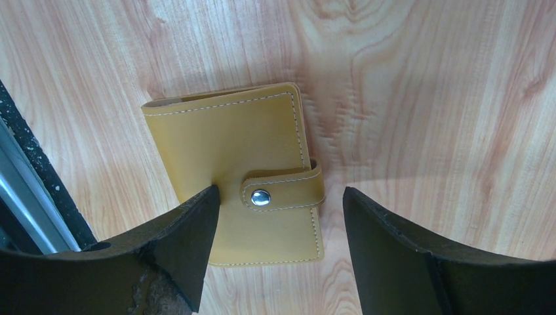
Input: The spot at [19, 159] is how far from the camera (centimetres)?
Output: 16.8
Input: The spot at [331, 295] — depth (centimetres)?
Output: 20.8
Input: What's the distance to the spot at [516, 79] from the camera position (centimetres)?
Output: 12.8
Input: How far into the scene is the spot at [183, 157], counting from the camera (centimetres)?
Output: 13.7
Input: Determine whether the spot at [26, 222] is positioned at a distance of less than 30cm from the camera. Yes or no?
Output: yes
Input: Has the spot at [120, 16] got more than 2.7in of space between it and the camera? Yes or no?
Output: yes
